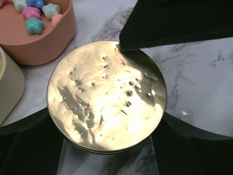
Operator: Distance of the gold lid seen at (105, 105) from the lens? In mm, please.
Robot: 92
Operator: Is the breadth of the gold lid seen at (105, 105) smaller than 200mm?
Robot: Yep
